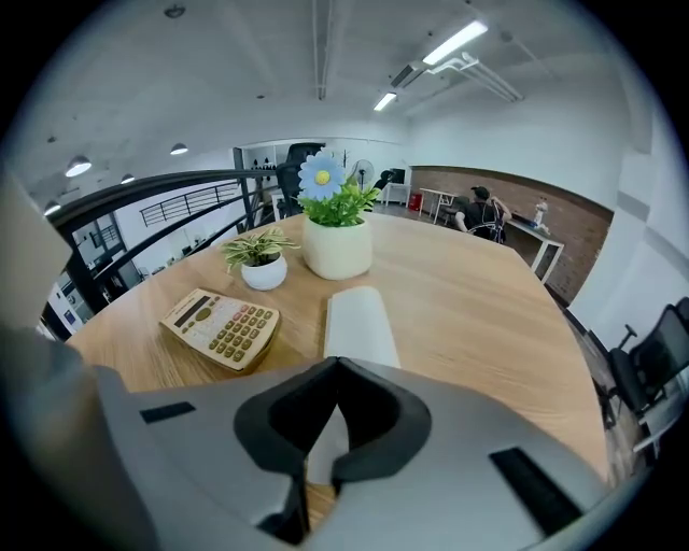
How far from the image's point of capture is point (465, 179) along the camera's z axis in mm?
2650

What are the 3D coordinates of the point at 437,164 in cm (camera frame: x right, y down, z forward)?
(240.2, -287.8, 325.9)

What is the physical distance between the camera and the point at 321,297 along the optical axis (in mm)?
224

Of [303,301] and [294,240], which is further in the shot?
[294,240]

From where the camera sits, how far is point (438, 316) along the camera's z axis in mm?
190

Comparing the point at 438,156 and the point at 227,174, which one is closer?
the point at 227,174

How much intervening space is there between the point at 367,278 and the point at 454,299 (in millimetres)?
140

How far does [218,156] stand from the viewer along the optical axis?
378.7 centimetres

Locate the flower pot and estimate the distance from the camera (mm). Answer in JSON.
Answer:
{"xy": [336, 245], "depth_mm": 224}

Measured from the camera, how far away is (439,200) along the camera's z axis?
316.4 centimetres

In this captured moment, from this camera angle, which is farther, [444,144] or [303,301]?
[444,144]

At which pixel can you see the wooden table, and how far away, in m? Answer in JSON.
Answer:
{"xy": [483, 312], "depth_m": 0.189}

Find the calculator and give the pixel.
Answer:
(220, 326)

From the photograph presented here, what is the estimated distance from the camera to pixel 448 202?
3194 millimetres

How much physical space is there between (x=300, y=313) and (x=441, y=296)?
0.204 metres

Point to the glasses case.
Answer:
(361,324)

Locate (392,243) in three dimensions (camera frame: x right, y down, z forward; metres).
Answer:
(0.120, -0.082, 0.374)

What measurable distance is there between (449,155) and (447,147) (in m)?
0.206

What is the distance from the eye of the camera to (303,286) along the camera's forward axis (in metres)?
0.242

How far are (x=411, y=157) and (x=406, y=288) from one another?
5827 millimetres

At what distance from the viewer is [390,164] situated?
4381 millimetres
